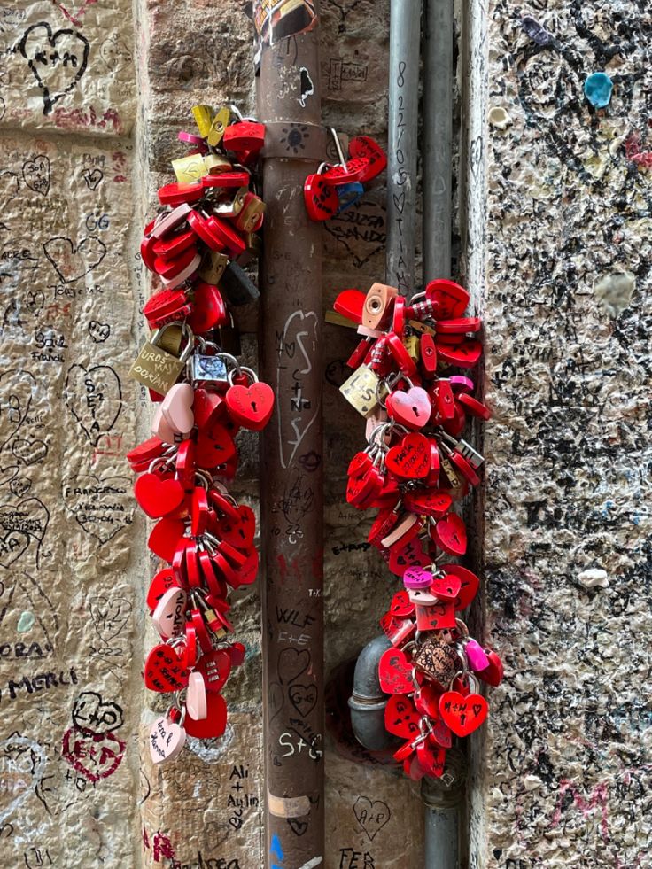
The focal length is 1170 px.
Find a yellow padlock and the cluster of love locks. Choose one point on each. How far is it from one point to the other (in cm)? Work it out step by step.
Yellow padlock: pixel (361, 390), depth ≈ 112.2 cm
Cluster of love locks: pixel (197, 424), depth ≈ 110.4 cm
Difference across the image ≈ 15.9 cm
Depth difference = 112.2 - 110.4 = 1.8 cm
Straight-line distance = sqrt(difference across the image^2 + depth difference^2) = sqrt(15.9^2 + 1.8^2) = 16.0 cm
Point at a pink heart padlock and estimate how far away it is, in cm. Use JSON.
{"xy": [170, 613], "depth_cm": 108.8}
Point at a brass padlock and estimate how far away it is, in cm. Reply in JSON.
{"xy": [161, 361], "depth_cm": 109.7}
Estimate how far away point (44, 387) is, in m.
1.240
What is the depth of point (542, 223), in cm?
114.2
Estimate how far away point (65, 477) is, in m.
1.247
